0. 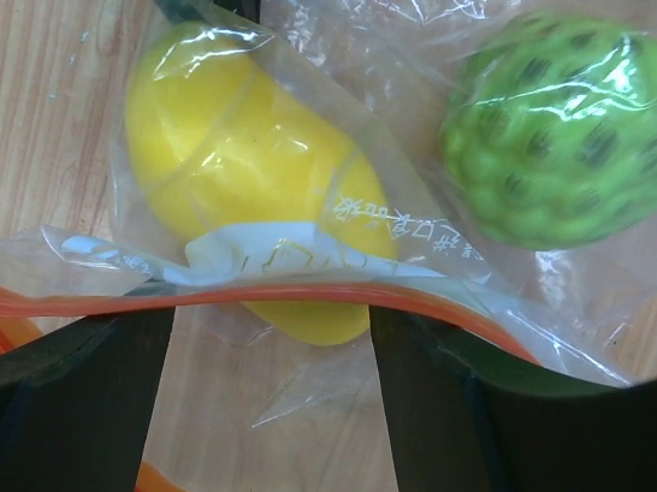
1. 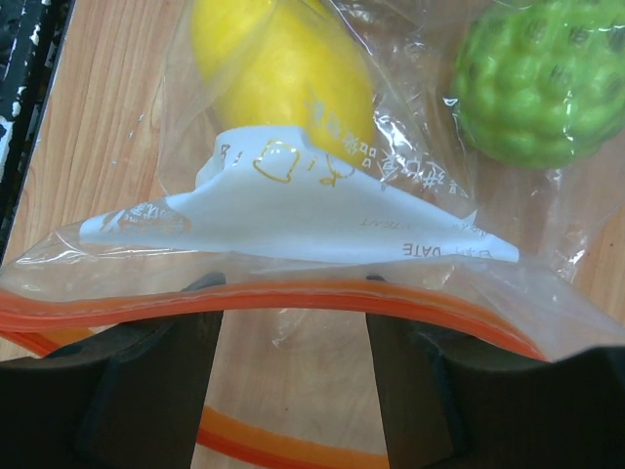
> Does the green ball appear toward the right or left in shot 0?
right
